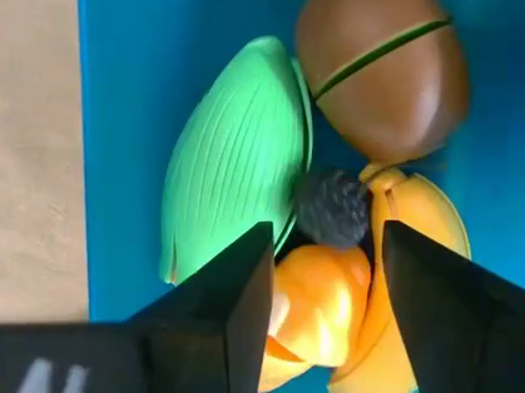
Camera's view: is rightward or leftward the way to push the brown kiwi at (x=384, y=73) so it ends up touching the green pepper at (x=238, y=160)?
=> Leftward
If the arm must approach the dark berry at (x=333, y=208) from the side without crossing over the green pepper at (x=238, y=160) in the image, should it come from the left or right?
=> Right
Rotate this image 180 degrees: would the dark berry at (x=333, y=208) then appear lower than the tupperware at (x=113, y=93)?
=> No
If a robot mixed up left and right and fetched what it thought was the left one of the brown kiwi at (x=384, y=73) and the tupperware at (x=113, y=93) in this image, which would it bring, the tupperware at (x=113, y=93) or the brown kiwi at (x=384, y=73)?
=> The brown kiwi
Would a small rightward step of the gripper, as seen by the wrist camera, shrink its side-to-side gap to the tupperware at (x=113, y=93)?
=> No
